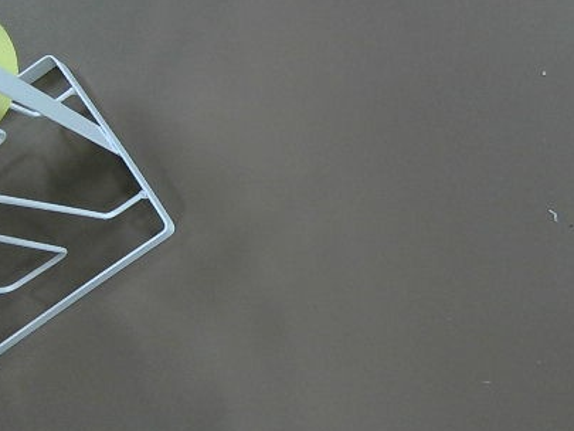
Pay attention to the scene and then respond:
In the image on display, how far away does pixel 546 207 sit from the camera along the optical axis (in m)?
0.37

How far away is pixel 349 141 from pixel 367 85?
1.41 inches

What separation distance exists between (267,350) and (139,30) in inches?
8.29

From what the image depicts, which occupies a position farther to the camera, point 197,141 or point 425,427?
point 197,141

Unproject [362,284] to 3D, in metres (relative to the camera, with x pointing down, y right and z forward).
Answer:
(0.040, 0.044, 0.383)

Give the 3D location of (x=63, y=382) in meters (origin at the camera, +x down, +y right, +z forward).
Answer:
(0.097, -0.129, 0.398)

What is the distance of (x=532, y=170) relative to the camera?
0.38 metres

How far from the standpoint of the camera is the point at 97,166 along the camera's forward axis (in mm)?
409

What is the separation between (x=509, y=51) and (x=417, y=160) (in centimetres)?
8.7

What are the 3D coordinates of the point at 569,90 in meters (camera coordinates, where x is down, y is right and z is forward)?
(-0.075, 0.168, 0.380)

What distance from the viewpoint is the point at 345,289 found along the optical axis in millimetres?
384

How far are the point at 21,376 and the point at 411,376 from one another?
227 millimetres

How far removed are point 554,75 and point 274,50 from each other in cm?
17.0

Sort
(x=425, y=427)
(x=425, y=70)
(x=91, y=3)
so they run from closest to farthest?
(x=425, y=427) < (x=425, y=70) < (x=91, y=3)

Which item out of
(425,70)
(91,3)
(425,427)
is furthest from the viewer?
(91,3)

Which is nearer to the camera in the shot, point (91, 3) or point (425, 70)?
point (425, 70)

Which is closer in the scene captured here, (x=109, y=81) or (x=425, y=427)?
(x=425, y=427)

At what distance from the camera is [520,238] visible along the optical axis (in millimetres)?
374

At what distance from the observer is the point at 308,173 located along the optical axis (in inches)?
15.52

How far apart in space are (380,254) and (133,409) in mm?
168

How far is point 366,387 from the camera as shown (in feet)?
1.23

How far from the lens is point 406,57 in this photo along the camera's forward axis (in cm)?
39.5

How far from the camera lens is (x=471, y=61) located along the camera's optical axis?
39.0 centimetres
